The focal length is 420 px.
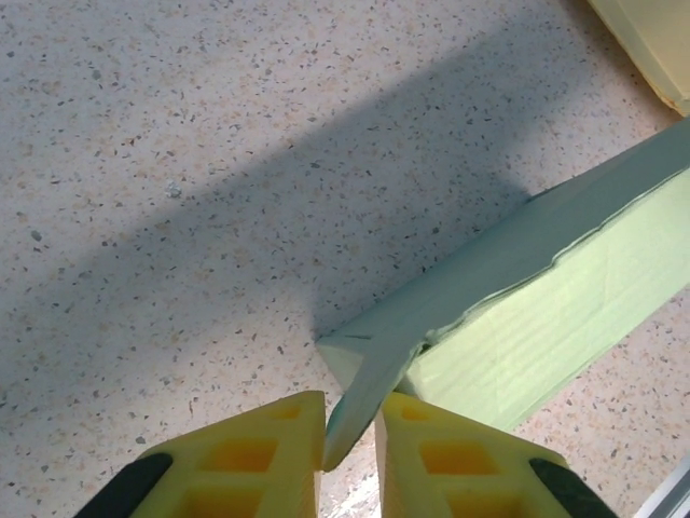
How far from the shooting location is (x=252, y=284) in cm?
20.8

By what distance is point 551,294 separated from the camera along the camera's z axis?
0.389ft

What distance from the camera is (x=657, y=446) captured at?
0.769 ft

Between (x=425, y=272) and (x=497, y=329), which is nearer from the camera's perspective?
(x=497, y=329)

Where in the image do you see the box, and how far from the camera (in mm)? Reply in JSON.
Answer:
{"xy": [539, 324], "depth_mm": 118}

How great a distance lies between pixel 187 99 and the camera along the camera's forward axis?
0.709 ft

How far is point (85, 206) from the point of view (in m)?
0.20

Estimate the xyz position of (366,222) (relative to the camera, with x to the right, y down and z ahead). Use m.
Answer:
(0.011, -0.019, 0.224)

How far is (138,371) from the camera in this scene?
0.628 feet

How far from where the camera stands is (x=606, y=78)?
0.27 metres

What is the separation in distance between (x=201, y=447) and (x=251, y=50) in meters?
0.22

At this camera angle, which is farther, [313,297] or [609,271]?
[313,297]

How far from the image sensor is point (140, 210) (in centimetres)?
20.3

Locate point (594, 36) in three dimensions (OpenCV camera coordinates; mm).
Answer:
(166, -147, 276)

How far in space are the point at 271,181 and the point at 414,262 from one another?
87mm

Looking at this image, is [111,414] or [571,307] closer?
[571,307]

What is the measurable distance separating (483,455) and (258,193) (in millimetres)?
175

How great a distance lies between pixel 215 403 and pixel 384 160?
151mm
